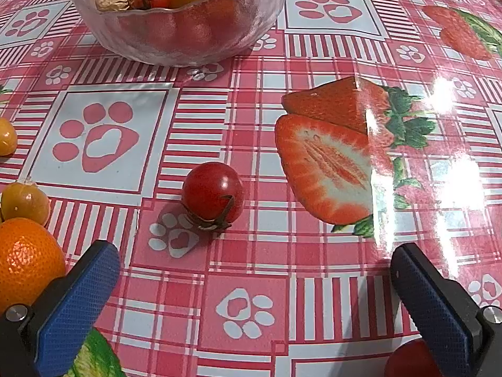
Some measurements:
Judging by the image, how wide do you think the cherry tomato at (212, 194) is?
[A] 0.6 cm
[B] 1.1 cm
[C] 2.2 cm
[C]
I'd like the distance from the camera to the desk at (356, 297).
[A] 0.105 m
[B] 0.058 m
[A]
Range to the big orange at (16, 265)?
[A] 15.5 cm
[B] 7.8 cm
[B]
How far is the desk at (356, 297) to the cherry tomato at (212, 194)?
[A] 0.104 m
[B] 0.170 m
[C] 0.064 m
[C]
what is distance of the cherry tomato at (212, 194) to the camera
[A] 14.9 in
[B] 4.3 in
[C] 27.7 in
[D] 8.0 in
[B]
